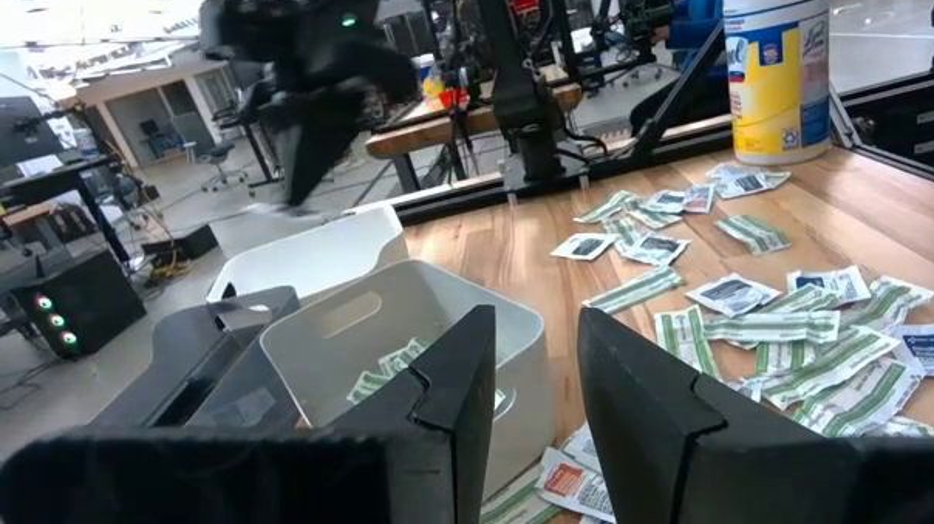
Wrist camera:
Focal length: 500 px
If you guide a person facing the camera toward the green strip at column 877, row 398 by clock directions, with 12 straight ahead, is it closer to 3 o'clock or 9 o'clock?

9 o'clock

If only the right half of the picture were kept, would the green strip be cropped out?

no

